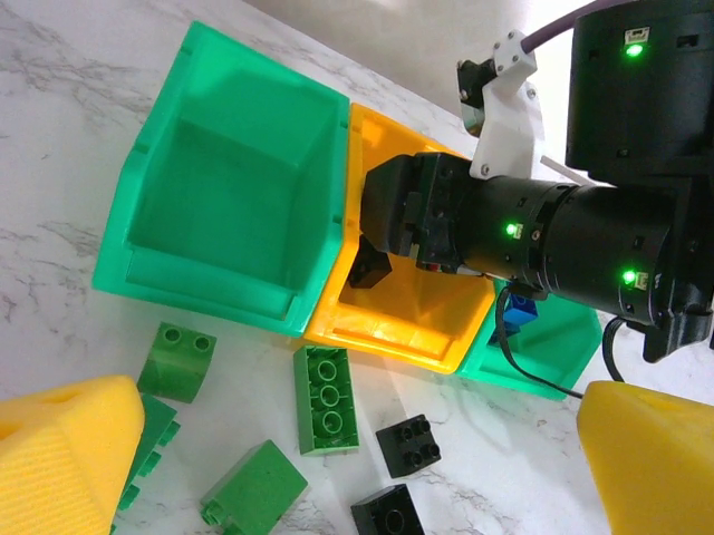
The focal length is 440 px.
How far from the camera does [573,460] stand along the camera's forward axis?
38.3 cm

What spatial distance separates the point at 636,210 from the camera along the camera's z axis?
0.17m

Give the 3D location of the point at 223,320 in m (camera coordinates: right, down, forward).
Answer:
(-0.085, 0.036, 0.283)

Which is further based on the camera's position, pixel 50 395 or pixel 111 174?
pixel 111 174

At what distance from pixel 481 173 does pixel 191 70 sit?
198mm

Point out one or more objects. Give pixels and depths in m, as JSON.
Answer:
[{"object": "marble table", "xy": [45, 256], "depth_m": 0.246}, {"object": "green lego", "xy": [326, 397], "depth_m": 0.279}]

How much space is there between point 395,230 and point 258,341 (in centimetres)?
11.6

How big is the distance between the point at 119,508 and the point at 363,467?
0.469ft

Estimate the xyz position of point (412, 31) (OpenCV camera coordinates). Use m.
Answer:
(0.067, -0.276, 0.512)

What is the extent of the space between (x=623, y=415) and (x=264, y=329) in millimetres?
215

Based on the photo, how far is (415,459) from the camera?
0.28m

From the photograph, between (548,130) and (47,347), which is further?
(548,130)

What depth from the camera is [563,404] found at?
16.28 inches

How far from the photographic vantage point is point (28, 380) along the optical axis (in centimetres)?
21.6

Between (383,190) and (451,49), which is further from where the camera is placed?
(451,49)

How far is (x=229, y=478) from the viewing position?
8.48 inches

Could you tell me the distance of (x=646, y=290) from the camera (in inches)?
6.56

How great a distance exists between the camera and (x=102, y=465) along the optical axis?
0.271 feet
